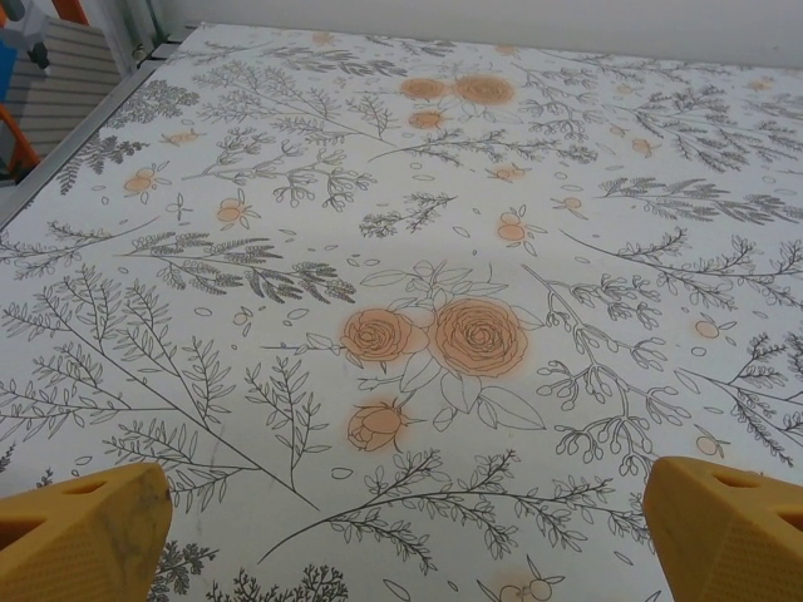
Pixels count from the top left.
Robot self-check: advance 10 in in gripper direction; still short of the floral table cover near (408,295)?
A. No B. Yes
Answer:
A. No
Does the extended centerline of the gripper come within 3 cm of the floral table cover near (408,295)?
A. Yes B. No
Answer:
A. Yes
